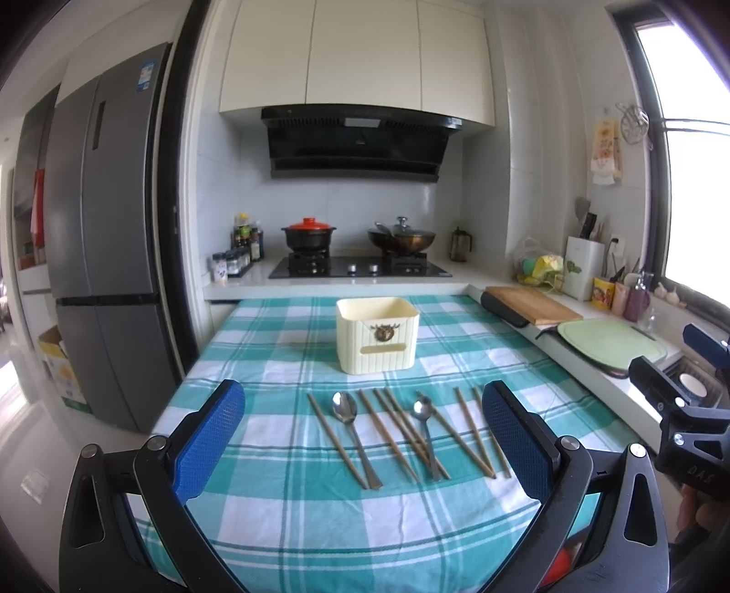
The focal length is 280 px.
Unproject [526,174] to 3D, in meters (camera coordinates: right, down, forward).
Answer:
(0.748, -0.585, 1.033)

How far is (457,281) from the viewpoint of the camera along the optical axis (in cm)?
110.3

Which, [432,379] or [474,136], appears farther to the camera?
[474,136]

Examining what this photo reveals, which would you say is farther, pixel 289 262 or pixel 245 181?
pixel 245 181

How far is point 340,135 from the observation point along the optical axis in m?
1.174

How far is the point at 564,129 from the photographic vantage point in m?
0.818

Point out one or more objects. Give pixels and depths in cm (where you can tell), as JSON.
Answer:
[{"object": "fridge", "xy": [105, 255]}, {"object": "cream utensil box", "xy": [378, 334], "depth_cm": 55.6}, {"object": "wooden cutting board", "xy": [531, 305], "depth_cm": 76.8}, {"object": "green board", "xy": [609, 341]}, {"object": "teal checked tablecloth", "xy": [292, 501], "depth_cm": 28.4}, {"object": "stove", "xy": [360, 267]}]

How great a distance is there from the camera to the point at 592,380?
0.442 meters

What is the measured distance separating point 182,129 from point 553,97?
1539 millimetres

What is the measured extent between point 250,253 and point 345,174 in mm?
639

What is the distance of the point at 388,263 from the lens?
1.282m

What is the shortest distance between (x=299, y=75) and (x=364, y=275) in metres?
0.925

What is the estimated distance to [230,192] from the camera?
1.204m

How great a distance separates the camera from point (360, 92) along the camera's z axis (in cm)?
94.8

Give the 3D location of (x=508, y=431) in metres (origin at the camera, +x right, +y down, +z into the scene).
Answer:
(0.053, 0.047, 0.085)

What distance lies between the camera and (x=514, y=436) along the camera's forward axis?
8.0cm

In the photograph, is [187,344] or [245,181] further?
[245,181]

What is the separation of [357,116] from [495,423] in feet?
4.089
